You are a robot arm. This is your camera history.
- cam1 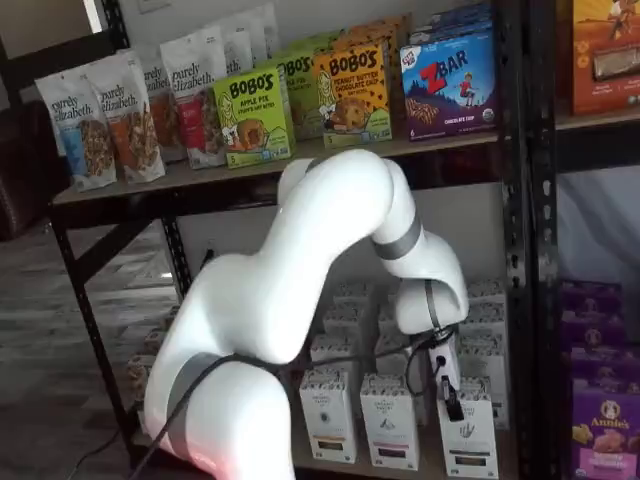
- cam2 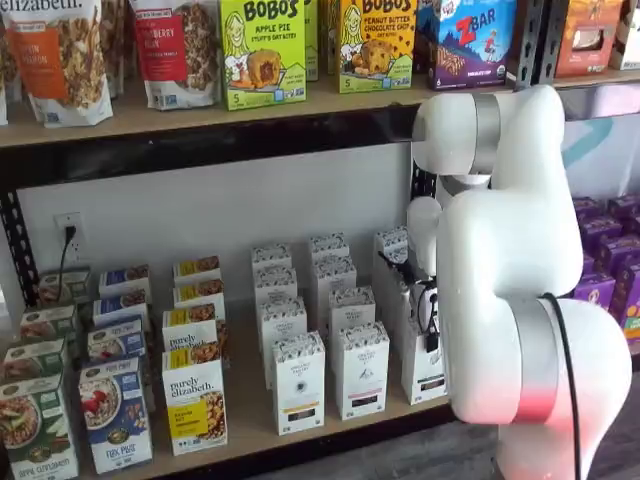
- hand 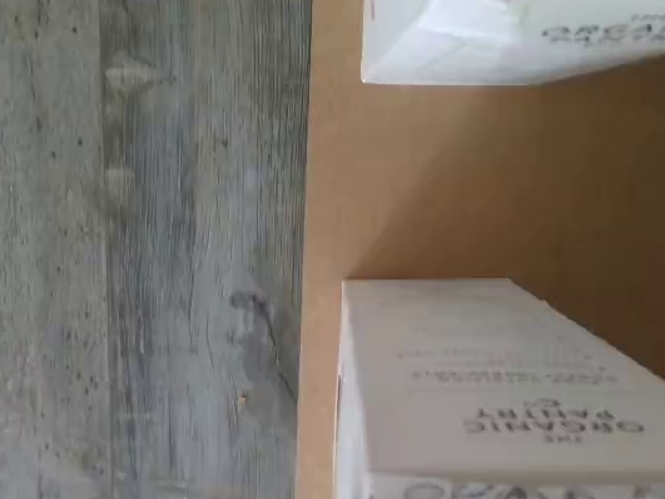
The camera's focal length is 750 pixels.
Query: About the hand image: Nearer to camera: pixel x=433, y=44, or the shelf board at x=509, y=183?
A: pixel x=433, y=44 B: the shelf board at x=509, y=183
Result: A
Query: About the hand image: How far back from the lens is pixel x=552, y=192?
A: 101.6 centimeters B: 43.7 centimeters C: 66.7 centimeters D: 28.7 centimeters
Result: D
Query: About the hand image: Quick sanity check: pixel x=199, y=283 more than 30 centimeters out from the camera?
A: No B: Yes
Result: B
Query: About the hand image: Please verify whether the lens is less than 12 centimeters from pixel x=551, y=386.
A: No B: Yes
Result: A
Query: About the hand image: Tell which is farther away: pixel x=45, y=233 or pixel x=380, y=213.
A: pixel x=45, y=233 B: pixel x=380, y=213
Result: A
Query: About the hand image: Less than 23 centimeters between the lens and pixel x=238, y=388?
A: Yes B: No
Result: B
